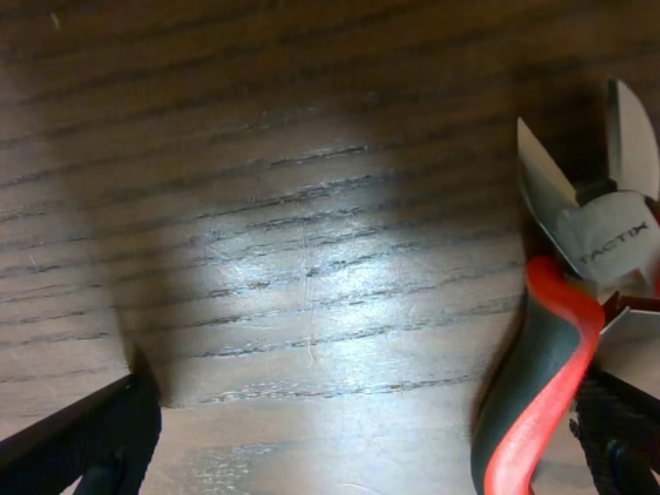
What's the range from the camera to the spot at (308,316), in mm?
about 83 mm
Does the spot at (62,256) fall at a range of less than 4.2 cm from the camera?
no
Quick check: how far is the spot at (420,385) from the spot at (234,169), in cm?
about 5.8 cm
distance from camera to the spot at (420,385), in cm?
about 9.2 cm
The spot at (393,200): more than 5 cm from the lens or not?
yes
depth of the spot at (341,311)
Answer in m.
about 0.082 m
